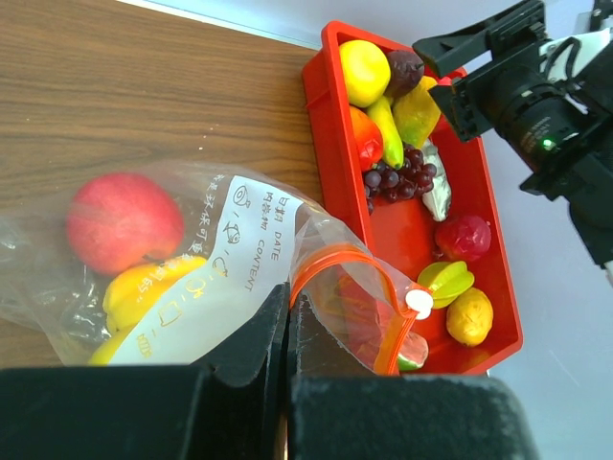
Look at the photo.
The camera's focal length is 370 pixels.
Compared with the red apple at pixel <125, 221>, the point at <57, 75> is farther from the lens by 4.3 centimetres.
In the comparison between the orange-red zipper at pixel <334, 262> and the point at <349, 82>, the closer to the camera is the orange-red zipper at pixel <334, 262>.
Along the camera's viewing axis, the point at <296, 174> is 44.3 centimetres out.
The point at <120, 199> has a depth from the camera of 27.2 centimetres.
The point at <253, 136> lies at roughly 41.5 centimetres from the camera.
